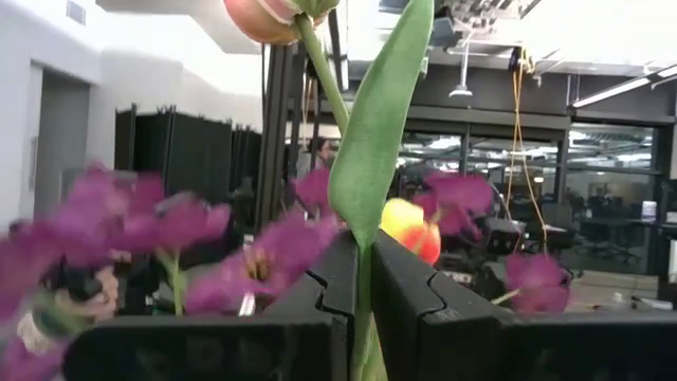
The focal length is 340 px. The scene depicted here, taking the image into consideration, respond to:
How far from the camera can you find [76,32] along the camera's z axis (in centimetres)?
359.0

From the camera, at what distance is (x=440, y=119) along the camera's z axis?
430.2 centimetres

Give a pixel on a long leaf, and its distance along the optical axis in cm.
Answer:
[382, 116], 9.8 cm

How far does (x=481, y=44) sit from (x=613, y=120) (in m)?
1.966

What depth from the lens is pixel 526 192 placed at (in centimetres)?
428.6

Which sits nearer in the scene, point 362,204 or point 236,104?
point 362,204

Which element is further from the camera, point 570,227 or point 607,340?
point 570,227

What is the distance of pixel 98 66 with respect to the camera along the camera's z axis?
12.385ft

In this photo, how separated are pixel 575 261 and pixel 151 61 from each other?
5400 millimetres

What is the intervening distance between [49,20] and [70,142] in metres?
1.177

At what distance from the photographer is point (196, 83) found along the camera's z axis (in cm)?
374.7

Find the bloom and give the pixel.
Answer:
(274, 16)

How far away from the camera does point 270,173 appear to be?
0.629m

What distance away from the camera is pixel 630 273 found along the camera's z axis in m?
3.886

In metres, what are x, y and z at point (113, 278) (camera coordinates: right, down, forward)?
(-0.349, 0.142, 0.537)

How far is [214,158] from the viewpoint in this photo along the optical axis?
351.8cm

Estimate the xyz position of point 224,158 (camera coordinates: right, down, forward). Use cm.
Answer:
(-116.7, -30.9, 360.3)

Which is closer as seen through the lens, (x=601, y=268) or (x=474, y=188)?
(x=474, y=188)

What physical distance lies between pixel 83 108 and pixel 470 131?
14.474ft
